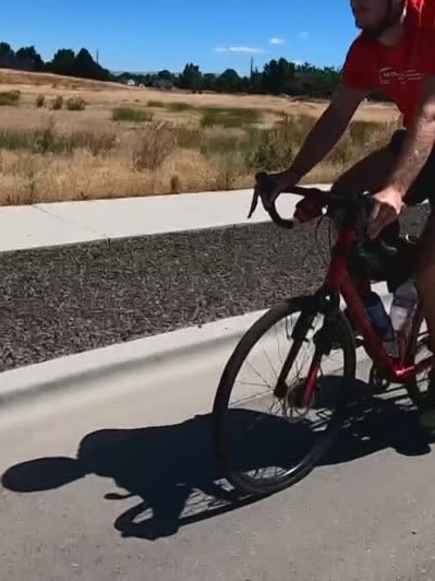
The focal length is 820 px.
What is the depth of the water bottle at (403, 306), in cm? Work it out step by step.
Endpoints: (409, 278), (399, 332)
Physical size ~ 25.6 cm
Size in the image = sqrt((409 - 399)**2 + (332 - 278)**2) = 55 px
Depth = focal length * physical size / size in the image = 820 * 25.6 / 55 = 381.7 cm
